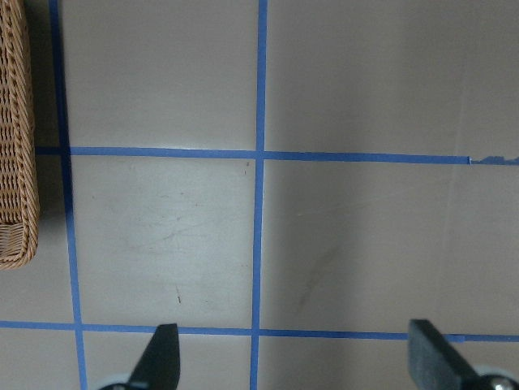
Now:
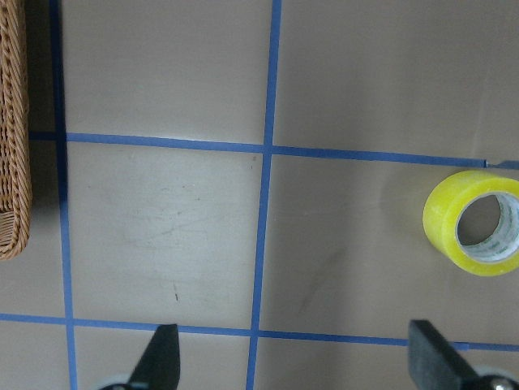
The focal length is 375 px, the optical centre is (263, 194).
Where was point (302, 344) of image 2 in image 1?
[302, 342]
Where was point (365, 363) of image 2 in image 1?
[364, 358]
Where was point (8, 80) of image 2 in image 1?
[15, 100]
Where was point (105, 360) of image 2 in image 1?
[113, 363]
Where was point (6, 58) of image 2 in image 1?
[13, 79]
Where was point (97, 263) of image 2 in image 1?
[103, 270]
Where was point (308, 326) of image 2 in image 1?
[307, 323]
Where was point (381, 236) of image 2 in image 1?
[373, 234]
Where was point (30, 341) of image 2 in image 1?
[41, 347]
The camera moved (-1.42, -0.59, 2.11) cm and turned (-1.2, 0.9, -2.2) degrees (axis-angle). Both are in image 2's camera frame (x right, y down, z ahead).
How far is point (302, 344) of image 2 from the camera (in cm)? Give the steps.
Match in image 1: (302, 342)
Lens distortion: small
With the camera's turn undone = (302, 342) rotated by (1.2, -0.9, 2.2) degrees = (290, 334)
Disparity in x = 290 - 302 = -12 px
Pixels from centre = 290 - 263 = 27 px
Depth = (focal length * move right - pixels from centre * move ahead) / disparity = (375 * (-1.42) - 27 * 2.11) / (-12) = (-532.5 - 56.97) / (-12) = -589.47 / (-12) = 49.1 cm
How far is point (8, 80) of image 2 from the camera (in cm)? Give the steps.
Match in image 1: (15, 100)
Lens distortion: small
With the camera's turn undone = (15, 100) rotated by (1.2, -0.9, 2.2) degrees = (9, 81)
Disparity in x = 9 - 8 = 1 px, too small to triangulate
Depth ~ 36.6 cm
